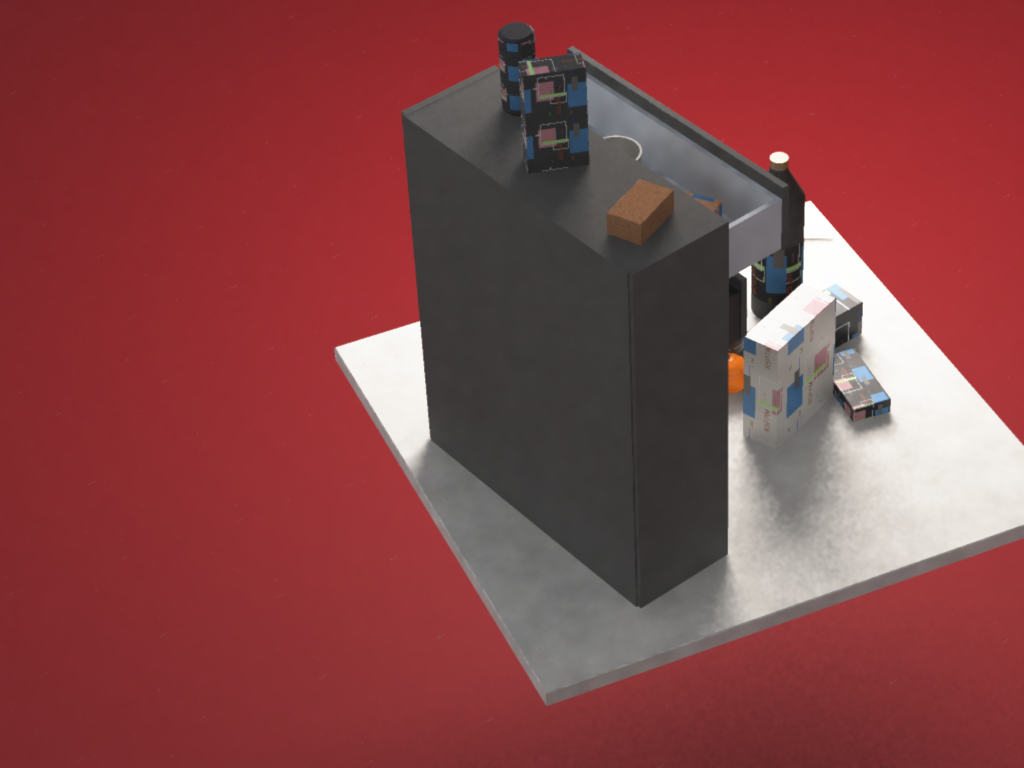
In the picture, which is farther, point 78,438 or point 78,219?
point 78,219

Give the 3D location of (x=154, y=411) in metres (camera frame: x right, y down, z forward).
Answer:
(-0.728, 0.056, 5.822)

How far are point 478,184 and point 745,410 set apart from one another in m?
0.693

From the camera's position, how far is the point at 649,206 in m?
3.951

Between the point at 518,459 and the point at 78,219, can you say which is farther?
the point at 78,219

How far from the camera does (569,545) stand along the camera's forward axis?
440.3cm

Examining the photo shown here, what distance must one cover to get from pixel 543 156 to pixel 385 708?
1.454m

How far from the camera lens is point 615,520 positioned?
167.21 inches

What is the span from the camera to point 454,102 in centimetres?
422.7

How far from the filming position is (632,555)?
4254 millimetres

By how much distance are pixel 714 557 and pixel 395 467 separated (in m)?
1.396

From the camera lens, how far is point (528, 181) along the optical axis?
4.070 metres

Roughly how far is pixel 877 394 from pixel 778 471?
224 millimetres

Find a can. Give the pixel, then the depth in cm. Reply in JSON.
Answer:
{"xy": [510, 54], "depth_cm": 411.9}

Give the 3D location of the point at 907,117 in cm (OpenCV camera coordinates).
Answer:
(89.5, -60.3, 647.1)

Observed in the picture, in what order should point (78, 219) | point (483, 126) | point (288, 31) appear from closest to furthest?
point (483, 126), point (78, 219), point (288, 31)

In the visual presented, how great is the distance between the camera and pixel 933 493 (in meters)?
4.477

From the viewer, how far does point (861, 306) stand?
4738 mm
